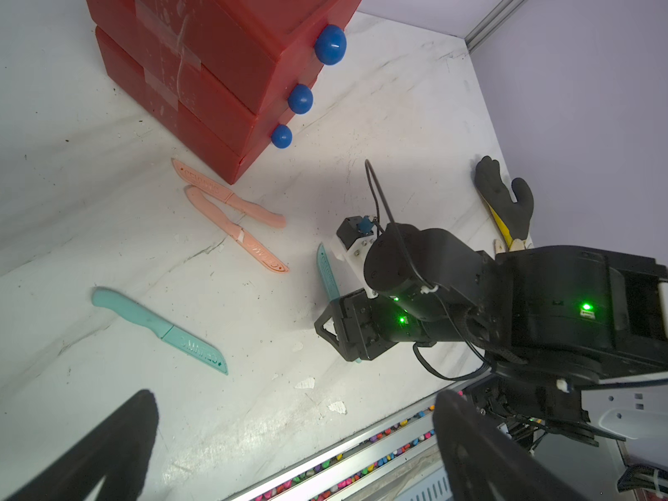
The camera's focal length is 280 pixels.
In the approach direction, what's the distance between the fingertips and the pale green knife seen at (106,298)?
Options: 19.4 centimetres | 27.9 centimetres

19.4 centimetres

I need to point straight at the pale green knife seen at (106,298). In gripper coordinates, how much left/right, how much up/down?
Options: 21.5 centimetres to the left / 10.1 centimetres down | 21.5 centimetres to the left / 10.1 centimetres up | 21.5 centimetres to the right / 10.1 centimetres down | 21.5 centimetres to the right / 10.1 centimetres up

21.5 centimetres to the left / 10.1 centimetres down

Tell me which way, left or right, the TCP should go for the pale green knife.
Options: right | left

left

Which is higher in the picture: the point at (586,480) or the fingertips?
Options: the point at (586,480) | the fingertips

the fingertips

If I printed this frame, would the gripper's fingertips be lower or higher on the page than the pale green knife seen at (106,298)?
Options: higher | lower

lower

